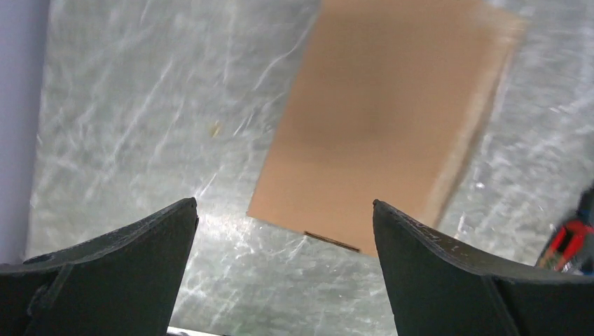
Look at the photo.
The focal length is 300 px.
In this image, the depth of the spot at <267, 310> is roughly 14.9 inches.
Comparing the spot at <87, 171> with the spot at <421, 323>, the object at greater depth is the spot at <87, 171>.
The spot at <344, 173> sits 11.4 inches from the camera.
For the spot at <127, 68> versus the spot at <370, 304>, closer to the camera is the spot at <127, 68>.
